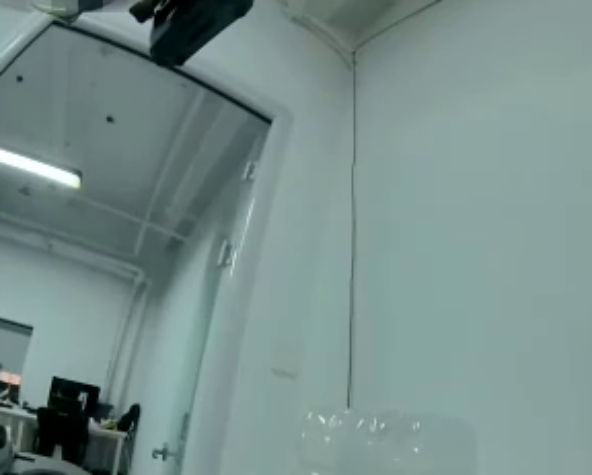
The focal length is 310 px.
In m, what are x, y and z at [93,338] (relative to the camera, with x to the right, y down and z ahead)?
(-2.740, 1.166, 3.610)

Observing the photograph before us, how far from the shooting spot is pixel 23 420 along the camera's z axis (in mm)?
2417

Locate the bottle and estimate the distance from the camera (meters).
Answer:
(385, 451), 0.255 meters

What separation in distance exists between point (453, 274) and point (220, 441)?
697 mm

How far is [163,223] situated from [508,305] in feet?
13.687

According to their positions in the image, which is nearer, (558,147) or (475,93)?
(558,147)

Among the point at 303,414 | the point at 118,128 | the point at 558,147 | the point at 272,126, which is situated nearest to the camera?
the point at 558,147

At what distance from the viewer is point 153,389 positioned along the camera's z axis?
9.112ft

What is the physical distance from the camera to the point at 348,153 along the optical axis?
4.056ft

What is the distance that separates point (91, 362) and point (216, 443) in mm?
3887

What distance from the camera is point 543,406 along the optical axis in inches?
13.84

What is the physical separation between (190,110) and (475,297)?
2.918 m

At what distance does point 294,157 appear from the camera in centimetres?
121.1

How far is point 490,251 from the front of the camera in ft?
1.902

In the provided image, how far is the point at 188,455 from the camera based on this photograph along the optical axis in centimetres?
61.6

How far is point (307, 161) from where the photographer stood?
123.3cm

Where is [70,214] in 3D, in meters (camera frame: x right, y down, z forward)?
(-3.003, -0.489, 3.863)

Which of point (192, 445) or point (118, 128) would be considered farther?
point (118, 128)
